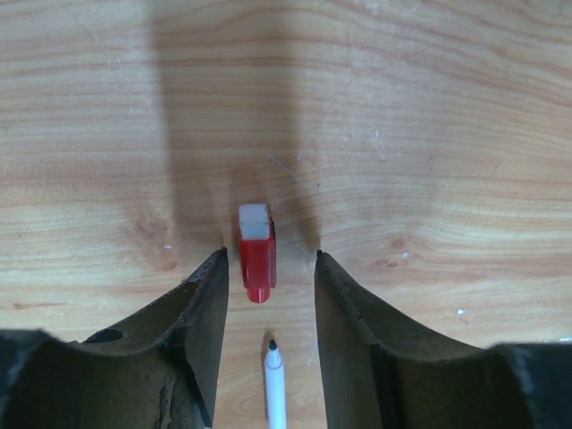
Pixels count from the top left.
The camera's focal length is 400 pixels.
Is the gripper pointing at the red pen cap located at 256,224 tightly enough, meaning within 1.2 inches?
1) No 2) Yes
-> 2
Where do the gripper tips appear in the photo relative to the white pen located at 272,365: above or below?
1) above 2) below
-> 1
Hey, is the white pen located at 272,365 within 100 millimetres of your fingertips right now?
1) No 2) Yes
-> 2
